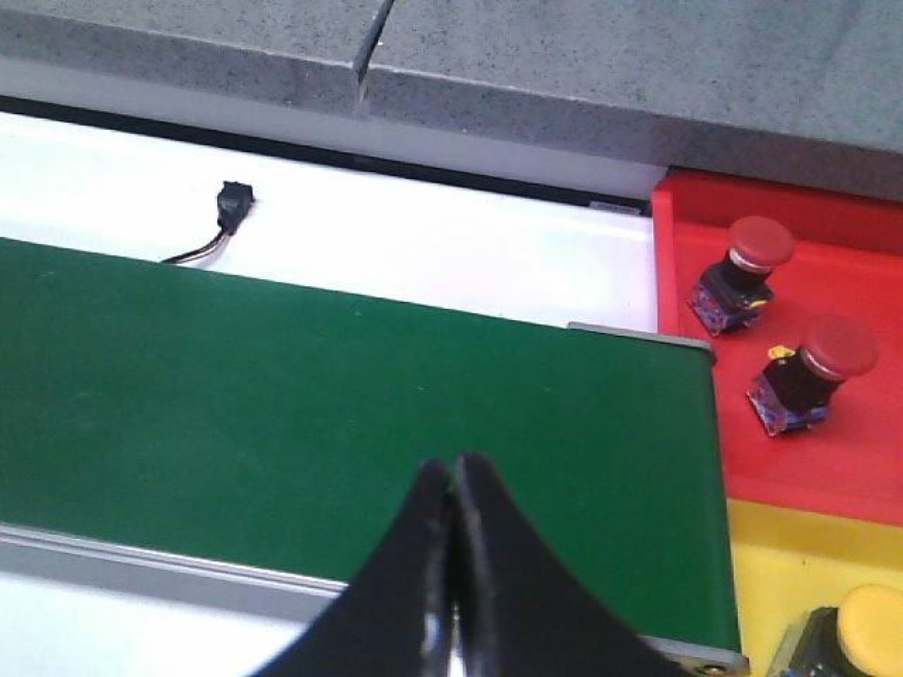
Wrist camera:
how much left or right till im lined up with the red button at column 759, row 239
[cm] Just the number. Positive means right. +18
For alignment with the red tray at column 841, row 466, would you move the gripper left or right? right
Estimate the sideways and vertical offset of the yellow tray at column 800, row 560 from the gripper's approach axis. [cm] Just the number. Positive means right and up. +18, -17
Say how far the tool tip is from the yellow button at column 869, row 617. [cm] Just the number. 25
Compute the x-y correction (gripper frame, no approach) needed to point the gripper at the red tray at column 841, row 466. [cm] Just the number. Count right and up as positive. +22, -15
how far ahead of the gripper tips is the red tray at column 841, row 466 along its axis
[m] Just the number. 0.25
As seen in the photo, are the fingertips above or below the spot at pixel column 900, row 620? above
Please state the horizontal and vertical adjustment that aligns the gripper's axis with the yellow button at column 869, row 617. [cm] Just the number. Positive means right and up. +16, -14
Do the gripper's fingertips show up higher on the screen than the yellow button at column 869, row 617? yes
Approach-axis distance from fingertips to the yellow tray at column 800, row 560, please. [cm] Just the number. 20
